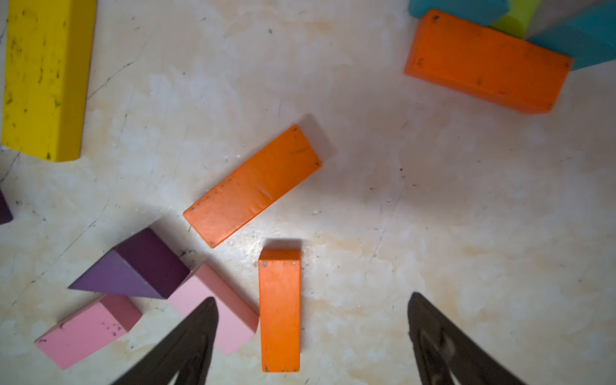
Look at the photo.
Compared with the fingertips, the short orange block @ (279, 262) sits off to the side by 0.02 m left.
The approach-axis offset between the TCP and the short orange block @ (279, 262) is 0.05 m.
